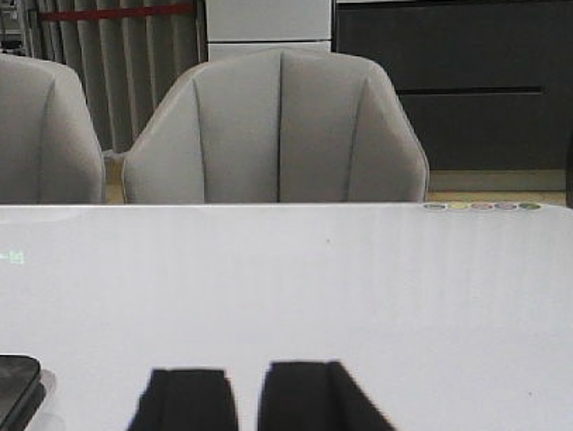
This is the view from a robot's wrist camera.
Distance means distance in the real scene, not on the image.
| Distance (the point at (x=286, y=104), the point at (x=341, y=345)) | 68.4 centimeters |
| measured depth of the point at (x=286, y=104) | 116.5 centimeters |
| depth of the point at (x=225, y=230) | 79.8 centimeters |
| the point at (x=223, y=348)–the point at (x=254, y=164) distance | 65.1 centimeters |
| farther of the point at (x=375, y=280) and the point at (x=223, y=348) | The point at (x=375, y=280) |
